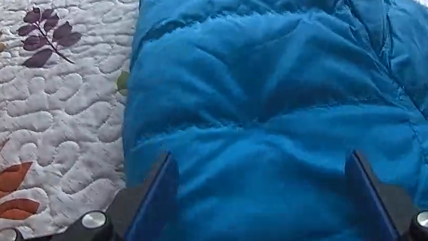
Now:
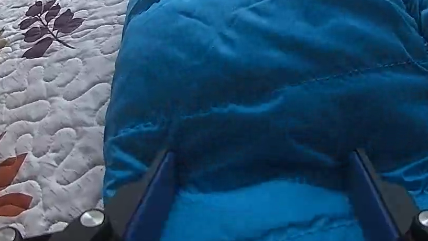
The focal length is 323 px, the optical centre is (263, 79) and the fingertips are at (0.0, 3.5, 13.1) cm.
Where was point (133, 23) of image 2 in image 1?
[146, 49]
